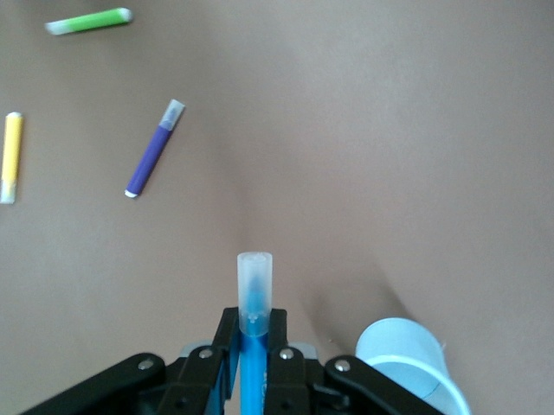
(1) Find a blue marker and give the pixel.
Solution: <253, 345>
